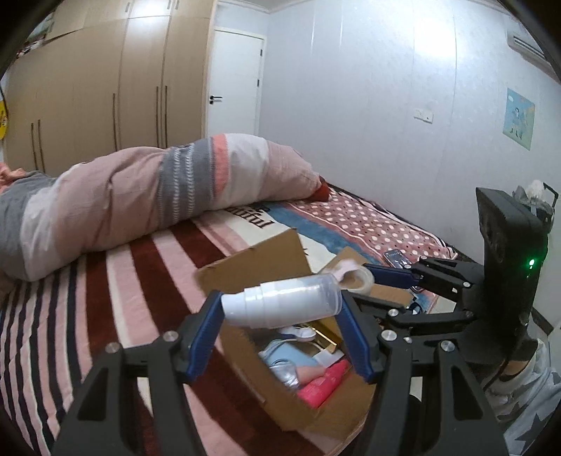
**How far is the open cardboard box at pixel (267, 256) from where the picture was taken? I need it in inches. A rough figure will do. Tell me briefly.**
10 inches, roughly.

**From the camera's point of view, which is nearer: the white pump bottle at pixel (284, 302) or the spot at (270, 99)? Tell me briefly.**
That's the white pump bottle at pixel (284, 302).

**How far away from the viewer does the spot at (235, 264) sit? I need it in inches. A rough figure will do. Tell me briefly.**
Estimated at 9 inches.

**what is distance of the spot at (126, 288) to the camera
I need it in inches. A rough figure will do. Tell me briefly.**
Approximately 15 inches.

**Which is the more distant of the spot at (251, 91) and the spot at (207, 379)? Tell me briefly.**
The spot at (251, 91) lies farther out.

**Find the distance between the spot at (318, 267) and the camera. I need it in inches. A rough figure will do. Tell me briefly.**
Its depth is about 19 inches.

